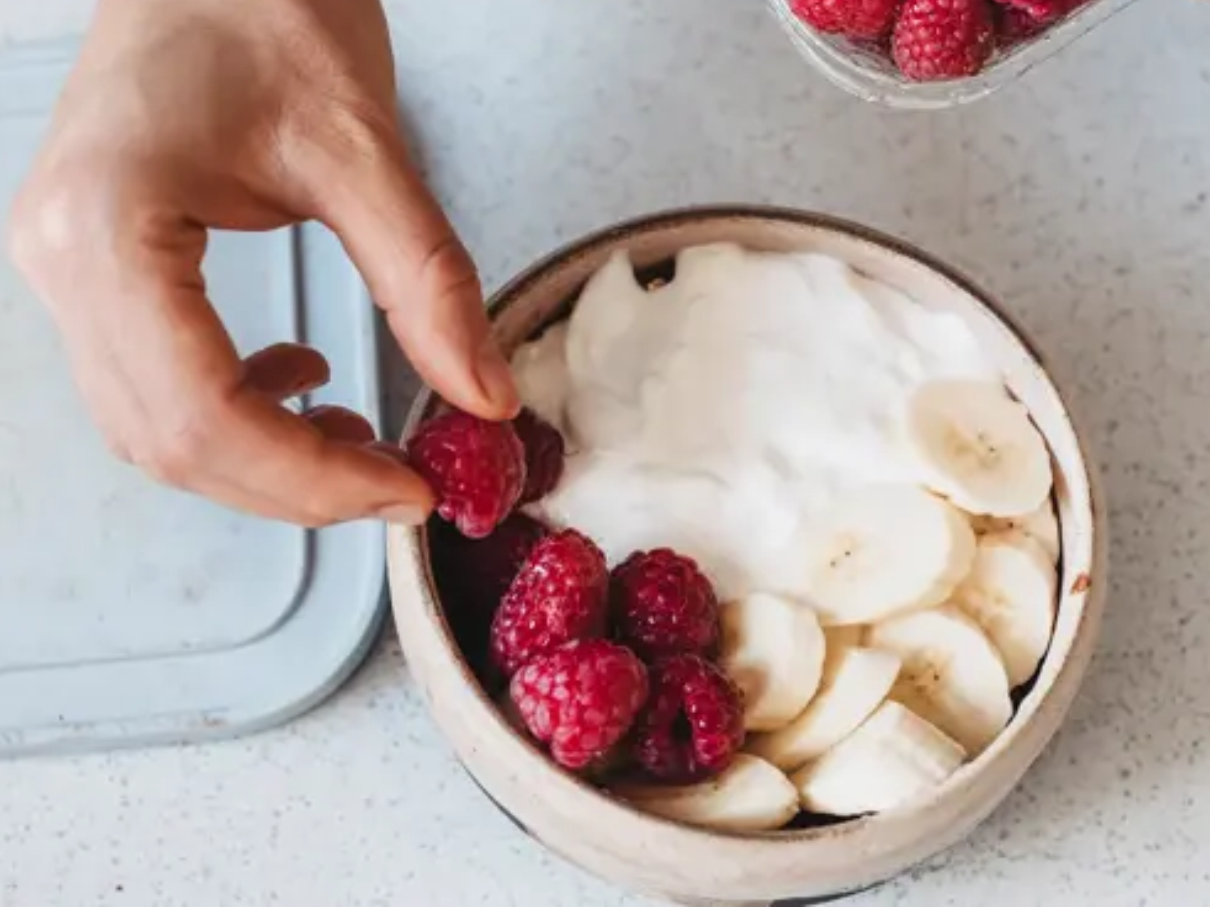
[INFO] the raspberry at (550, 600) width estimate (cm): 1.8
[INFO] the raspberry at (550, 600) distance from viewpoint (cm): 60.1
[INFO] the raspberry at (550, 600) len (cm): 2.8
